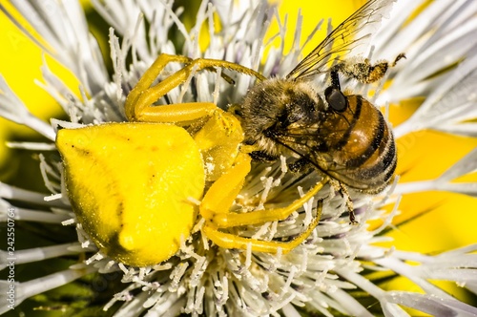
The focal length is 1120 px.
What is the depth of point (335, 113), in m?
0.058
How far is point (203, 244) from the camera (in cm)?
6.6
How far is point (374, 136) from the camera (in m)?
0.057
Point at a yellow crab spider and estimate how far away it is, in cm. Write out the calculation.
Location: (165, 175)
Opposite edges: (62, 158), (320, 201)
Apparent size = sqrt((320 - 62)^2 + (201 - 158)^2) = 262 px
True size ≈ 1.4 cm
Depth = focal length * true size / apparent size = 1120 * 1.4 / 262 = 6.0 cm
